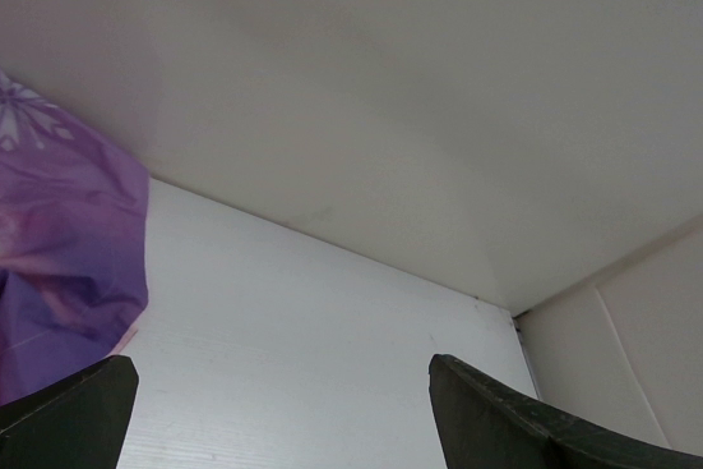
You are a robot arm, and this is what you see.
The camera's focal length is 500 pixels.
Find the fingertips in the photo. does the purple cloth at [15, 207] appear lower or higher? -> Higher.
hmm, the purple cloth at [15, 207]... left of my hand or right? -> Left.
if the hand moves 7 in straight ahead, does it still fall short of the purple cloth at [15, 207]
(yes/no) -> Yes.
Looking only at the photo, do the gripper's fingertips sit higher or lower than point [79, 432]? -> Higher.
